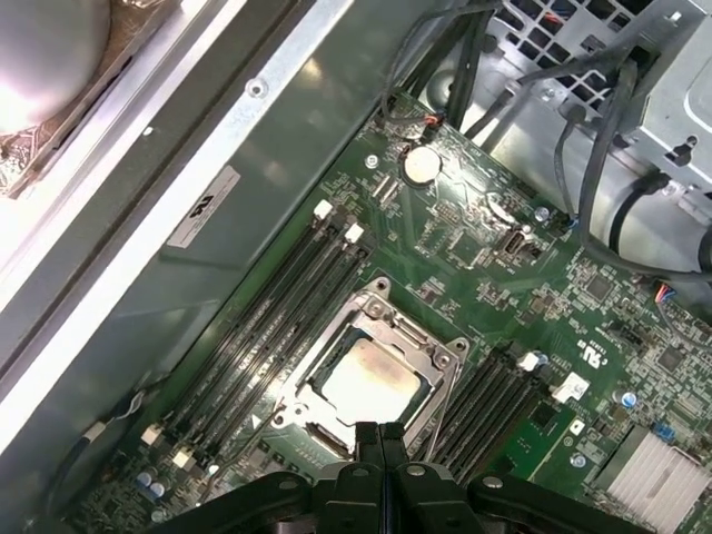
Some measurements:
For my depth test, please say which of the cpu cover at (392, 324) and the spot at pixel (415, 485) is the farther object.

That would be the cpu cover at (392, 324).

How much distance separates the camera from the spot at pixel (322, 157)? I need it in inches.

Roughly 9.0 inches.

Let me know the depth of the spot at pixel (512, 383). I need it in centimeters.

Estimated at 24.4 centimeters.

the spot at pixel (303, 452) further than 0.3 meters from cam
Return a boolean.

False

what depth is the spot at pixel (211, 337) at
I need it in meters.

Close to 0.243 meters.

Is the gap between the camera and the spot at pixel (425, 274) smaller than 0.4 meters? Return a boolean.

True

